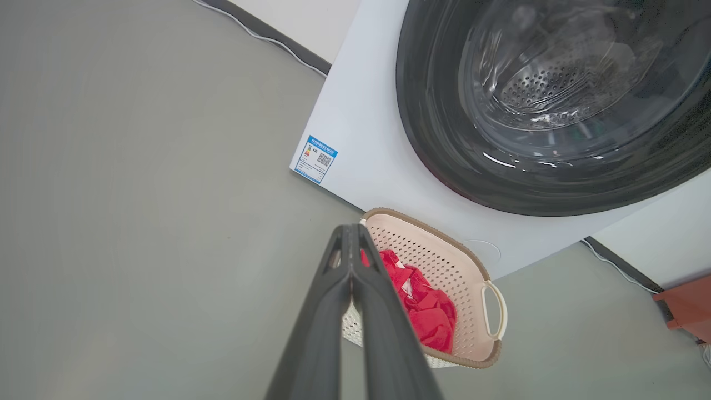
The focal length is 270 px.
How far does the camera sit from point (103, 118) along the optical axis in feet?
1.699

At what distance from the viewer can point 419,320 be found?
0.552 meters

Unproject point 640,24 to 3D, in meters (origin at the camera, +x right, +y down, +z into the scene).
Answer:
(0.400, -0.264, 0.343)

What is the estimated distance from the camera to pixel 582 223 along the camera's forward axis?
582 millimetres

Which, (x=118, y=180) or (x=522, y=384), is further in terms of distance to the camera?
(x=522, y=384)

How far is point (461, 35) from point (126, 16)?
0.900 m

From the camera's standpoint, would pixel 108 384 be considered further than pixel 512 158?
No

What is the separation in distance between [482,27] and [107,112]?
71.2 cm

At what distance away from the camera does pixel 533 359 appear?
734 millimetres

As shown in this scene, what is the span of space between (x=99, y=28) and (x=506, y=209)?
107.4 cm

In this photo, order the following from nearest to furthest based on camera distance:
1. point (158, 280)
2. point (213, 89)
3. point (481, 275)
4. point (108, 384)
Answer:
point (108, 384) < point (158, 280) < point (481, 275) < point (213, 89)

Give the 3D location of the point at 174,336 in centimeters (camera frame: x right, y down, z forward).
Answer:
(-28.2, 19.4, 41.5)

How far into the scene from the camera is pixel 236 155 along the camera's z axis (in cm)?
65.2

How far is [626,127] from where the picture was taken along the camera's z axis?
1.424ft

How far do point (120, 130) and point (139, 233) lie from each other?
23.2 centimetres

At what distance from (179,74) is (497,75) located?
29.88 inches

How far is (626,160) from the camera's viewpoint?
0.448m

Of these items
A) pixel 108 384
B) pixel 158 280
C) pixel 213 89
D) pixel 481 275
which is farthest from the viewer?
pixel 213 89

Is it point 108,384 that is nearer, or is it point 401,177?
point 108,384

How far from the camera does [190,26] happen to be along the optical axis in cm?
83.7

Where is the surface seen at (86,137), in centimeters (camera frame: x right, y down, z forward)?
(-50.0, -14.1, 48.2)

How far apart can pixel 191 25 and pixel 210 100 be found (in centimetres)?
36.9

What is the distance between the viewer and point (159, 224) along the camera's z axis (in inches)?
19.13
